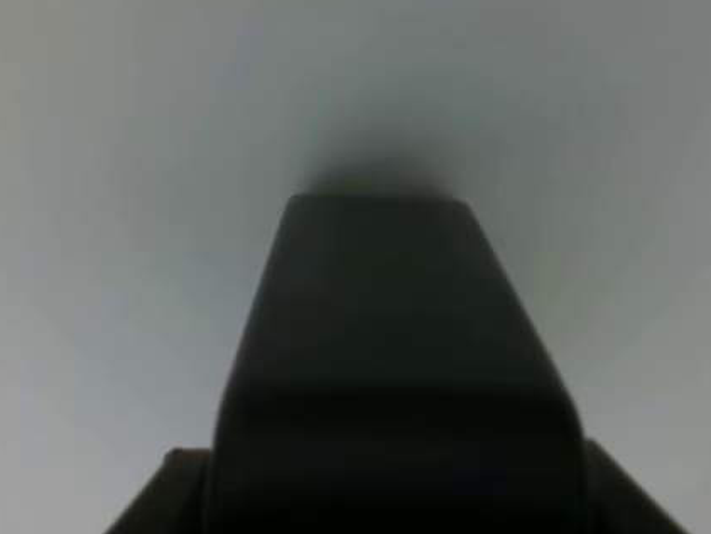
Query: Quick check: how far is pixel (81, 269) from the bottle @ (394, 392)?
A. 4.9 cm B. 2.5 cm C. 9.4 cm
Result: C.
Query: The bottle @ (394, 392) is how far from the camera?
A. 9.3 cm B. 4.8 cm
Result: A.
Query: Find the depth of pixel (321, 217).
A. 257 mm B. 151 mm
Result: B.
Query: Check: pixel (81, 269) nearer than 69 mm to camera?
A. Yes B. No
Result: B.
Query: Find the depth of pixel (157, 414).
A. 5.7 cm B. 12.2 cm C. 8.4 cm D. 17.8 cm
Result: D.
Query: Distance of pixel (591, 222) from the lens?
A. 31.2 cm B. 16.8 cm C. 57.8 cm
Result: B.
